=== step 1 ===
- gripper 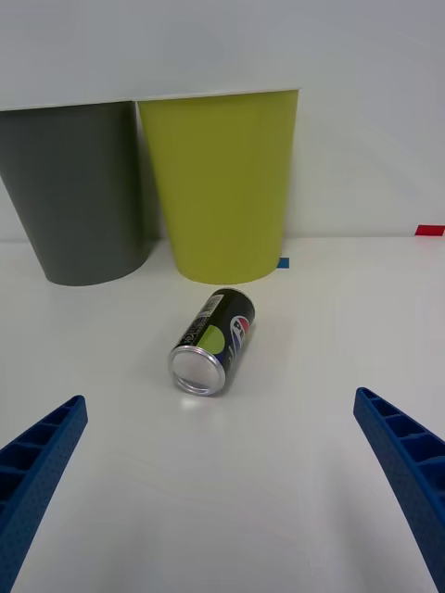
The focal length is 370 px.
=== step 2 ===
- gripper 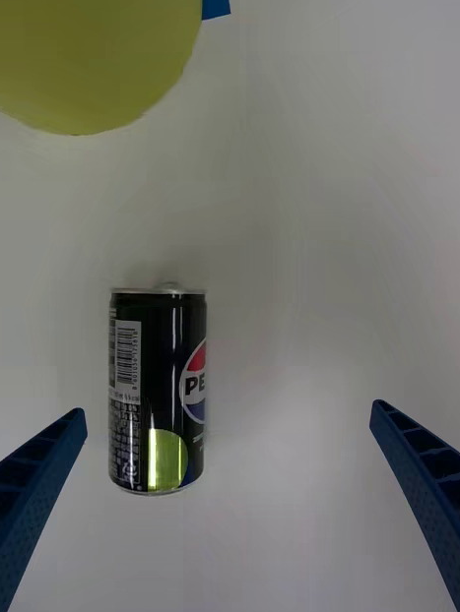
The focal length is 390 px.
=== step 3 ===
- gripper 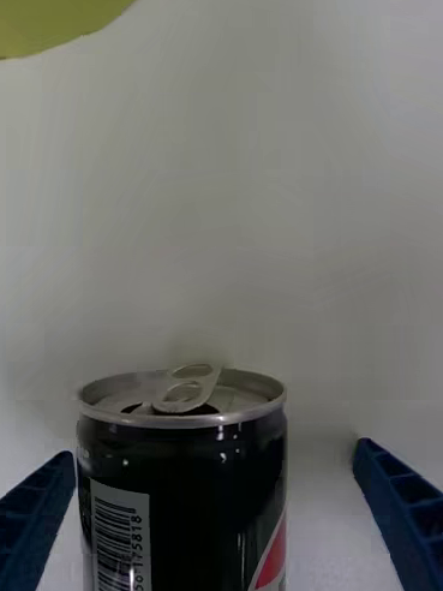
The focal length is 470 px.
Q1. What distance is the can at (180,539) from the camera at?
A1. 3.6 inches.

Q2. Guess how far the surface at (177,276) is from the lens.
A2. 5.6 inches.

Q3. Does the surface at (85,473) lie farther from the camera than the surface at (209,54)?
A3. No.

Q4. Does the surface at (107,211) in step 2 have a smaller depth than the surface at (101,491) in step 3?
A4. No.

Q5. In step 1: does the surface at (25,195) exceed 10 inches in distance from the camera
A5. Yes.

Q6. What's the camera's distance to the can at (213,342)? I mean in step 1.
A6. 12.1 inches.

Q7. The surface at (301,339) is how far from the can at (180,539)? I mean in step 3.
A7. 2.6 inches.

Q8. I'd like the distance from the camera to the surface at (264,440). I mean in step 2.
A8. 9.3 inches.

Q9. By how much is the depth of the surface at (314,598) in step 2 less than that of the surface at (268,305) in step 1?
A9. 8.2 inches.

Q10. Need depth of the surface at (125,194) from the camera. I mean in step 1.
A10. 19.5 inches.

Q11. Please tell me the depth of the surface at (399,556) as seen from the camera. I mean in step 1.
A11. 8.0 inches.

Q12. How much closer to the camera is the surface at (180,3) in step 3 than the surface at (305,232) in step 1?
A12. 19.3 inches.

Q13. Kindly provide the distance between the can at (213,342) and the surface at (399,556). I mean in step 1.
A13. 7.2 inches.

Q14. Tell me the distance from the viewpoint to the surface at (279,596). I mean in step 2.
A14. 9.4 inches.

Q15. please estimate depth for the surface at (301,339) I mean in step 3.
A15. 5.5 inches.

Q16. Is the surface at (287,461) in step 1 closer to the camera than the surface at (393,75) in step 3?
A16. No.

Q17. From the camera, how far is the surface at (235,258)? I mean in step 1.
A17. 18.8 inches.

